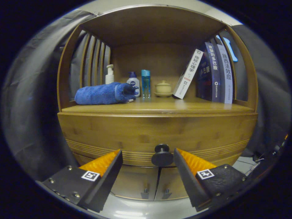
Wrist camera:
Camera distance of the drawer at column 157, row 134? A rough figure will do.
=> ~173 millimeters
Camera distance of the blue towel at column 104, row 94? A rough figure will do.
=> ~236 millimeters
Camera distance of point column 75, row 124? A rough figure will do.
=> ~186 millimeters
